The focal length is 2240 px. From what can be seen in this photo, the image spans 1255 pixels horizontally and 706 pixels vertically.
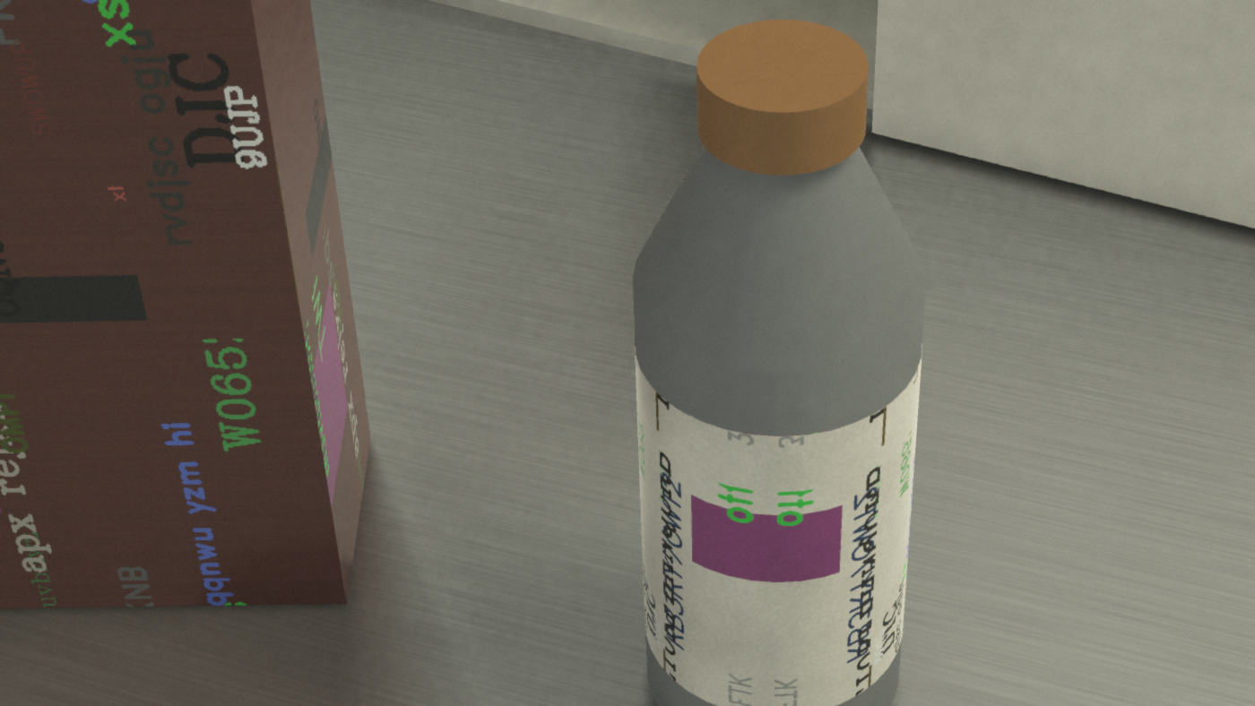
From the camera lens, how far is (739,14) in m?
0.686

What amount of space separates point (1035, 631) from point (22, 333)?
22.6 centimetres

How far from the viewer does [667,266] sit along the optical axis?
0.408 m

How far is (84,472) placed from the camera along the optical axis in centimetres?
48.2

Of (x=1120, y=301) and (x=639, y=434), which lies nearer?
(x=639, y=434)

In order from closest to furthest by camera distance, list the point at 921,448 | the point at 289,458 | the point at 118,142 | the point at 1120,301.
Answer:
the point at 118,142 < the point at 289,458 < the point at 921,448 < the point at 1120,301

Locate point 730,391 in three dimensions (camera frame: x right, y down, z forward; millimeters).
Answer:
(19, 7, 405)

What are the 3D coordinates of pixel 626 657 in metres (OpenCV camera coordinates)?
(0.000, 0.067, 0.493)

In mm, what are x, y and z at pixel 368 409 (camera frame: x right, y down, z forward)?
(-65, 14, 559)

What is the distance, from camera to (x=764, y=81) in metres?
0.387

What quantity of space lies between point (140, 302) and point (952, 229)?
0.245 metres

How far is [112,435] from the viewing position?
47.5 centimetres

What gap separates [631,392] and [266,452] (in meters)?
0.115

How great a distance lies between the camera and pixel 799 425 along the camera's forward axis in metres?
0.408

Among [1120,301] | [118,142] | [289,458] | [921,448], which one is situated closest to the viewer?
[118,142]

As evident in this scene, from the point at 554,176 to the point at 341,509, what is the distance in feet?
0.533

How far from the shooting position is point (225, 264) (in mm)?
445

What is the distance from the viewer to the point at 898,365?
412mm

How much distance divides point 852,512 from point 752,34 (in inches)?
3.68

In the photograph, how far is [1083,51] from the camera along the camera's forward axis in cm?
59.3

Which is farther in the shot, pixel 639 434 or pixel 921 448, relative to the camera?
pixel 921 448

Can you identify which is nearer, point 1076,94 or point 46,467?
point 46,467

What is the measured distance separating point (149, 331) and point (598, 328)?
154 mm
